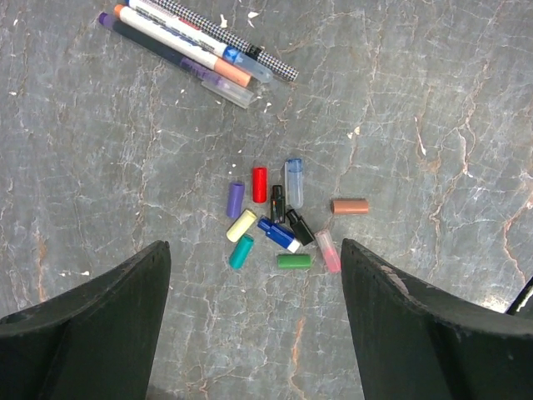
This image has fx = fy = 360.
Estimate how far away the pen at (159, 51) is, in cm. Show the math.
Physical size ≈ 14.3 cm
Edge pixels: (98, 18), (250, 101)
Size in pixels = √((250 − 98)² + (101 − 18)²) = 173 px
Depth = focal length × physical size / size in pixels = 360 × 14.3 / 173 = 29.8 cm
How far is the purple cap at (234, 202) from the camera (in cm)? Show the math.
Physical size ≈ 3.2 cm
Edge pixels: (233, 217), (237, 182)
Size in pixels = √((237 − 233)² + (217 − 182)²) = 35 px
Depth = focal length × physical size / size in pixels = 360 × 3.2 / 35 = 32.9 cm
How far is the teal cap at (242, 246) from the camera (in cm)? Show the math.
Physical size ≈ 3.3 cm
Edge pixels: (233, 267), (248, 236)
Size in pixels = √((248 − 233)² + (267 − 236)²) = 34 px
Depth = focal length × physical size / size in pixels = 360 × 3.3 / 34 = 34.9 cm
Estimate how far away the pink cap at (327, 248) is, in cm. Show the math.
Physical size ≈ 4.1 cm
Edge pixels: (320, 231), (336, 271)
Size in pixels = √((336 − 320)² + (271 − 231)²) = 43 px
Depth = focal length × physical size / size in pixels = 360 × 4.1 / 43 = 34.3 cm
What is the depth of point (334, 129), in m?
0.309
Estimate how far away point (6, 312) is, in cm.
37.2
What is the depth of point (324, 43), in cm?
29.3
